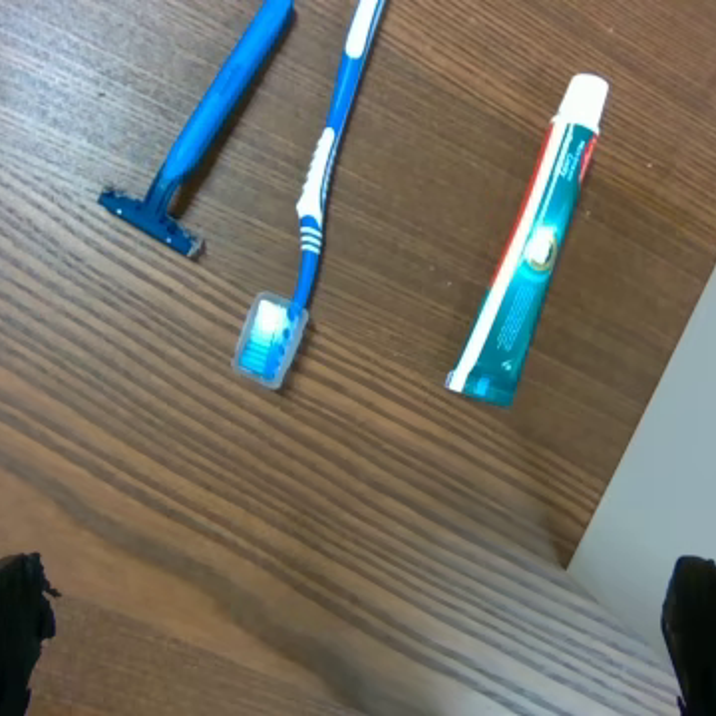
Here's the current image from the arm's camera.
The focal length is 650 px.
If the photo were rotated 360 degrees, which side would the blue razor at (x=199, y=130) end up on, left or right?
Left.
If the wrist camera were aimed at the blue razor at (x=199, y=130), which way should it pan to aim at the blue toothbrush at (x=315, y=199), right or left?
Right.
